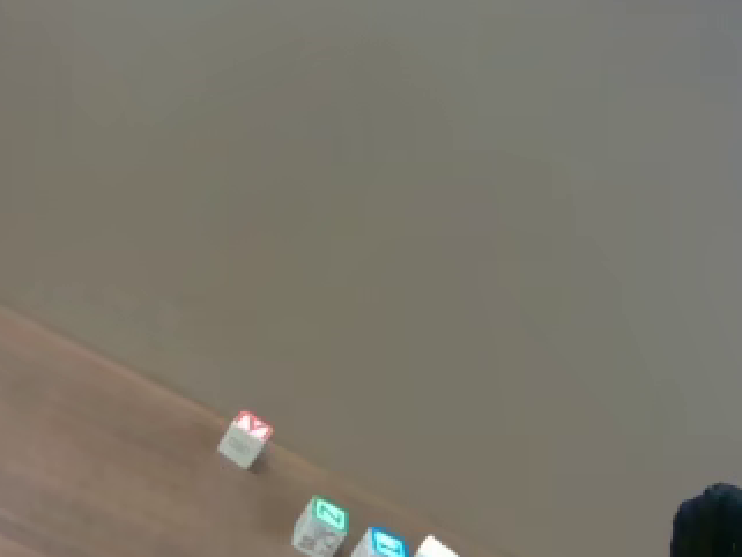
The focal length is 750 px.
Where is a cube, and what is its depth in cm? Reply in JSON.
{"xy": [322, 525], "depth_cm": 54.4}
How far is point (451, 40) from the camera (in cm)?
58.9
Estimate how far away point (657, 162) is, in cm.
61.5
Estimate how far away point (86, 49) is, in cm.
58.9
